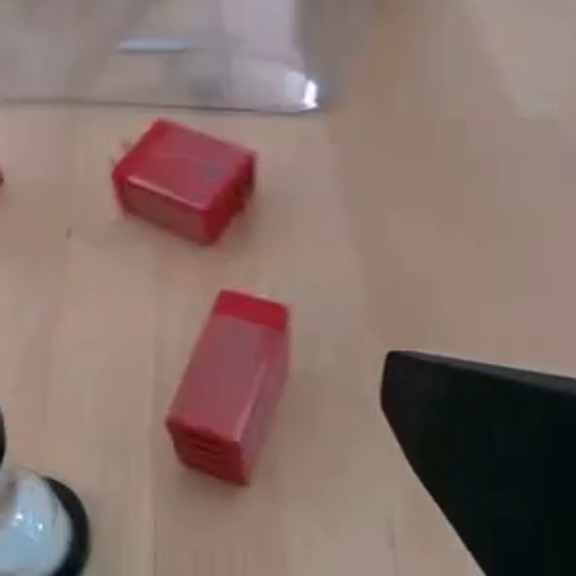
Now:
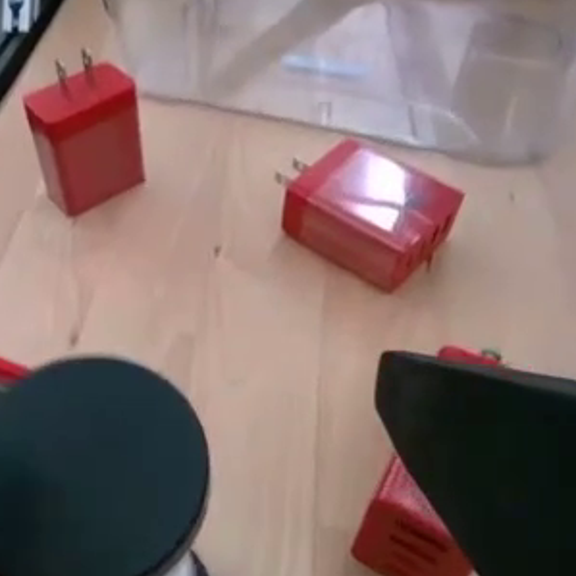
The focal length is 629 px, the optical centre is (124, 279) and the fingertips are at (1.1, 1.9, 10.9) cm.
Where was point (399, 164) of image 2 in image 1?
[202, 134]
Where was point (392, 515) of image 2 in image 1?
[183, 428]
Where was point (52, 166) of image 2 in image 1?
out of view
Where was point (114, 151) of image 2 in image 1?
out of view
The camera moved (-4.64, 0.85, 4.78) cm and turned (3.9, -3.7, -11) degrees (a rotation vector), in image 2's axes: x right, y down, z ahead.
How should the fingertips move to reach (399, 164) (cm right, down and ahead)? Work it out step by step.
Match in image 1: (202, 134)
Lens distortion: small
With the camera's turn undone = (202, 134) rotated by (-3.9, 3.7, 11) degrees = (264, 198)
Parallax in x = 264 − 399 = -135 px
Pixels from centre = 264 − 124 = 140 px
Depth = (focal length × move right − pixels from centre × move ahead) / parallax = (629 × (-4.64) − 140 × 4.78) / (-135) = (-2918.56 − 669.2) / (-135) = -3587.76 / (-135) = 26.6 cm
Right of the camera = (x − centre x) × depth / focal length = (399 − 124) × 26.6 / 629 = 11.6 cm
Down from the camera = (y − centre y) × depth / focal length = (164 − 279) × 26.6 / 629 = -4.9 cm
From the fingertips = (right, down, depth) − fingertips = (11.6, -4.9, 26.6) − (1.1, 1.9, 10.9) = (10.5, -6.8, 15.7) cm
If I closed now, would that point be between the fingertips? no
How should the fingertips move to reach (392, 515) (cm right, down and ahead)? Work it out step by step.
Match in image 1: (183, 428)
Lens distortion: small
With the camera's turn undone = (183, 428) rotated by (-3.9, 3.7, 11) degrees = (191, 488)
Parallax in x = 191 − 392 = -201 px
Pixels from centre = 191 − 124 = 67 px
Depth = (focal length × move right − pixels from centre × move ahead) / parallax = (629 × (-4.64) − 67 × 4.78) / (-201) = (-2918.56 − 320.26) / (-201) = -3238.82 / (-201) = 16.1 cm
Right of the camera = (x − centre x) × depth / focal length = (392 − 124) × 16.1 / 629 = 6.9 cm
Down from the camera = (y − centre y) × depth / focal length = (515 − 279) × 16.1 / 629 = 6.0 cm
From the fingertips = (right, down, depth) − fingertips = (6.9, 6.0, 16.1) − (1.1, 1.9, 10.9) = (5.8, 4.1, 5.2) cm
If I closed now, would that point be between the fingertips? no
